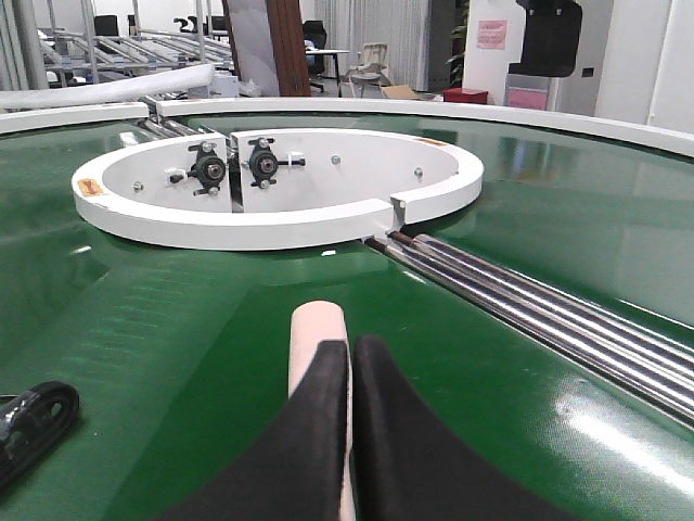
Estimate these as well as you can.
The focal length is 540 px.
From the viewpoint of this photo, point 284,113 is 1657 millimetres away.
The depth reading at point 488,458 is 334 millimetres.
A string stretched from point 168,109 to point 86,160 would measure 511 millimetres.
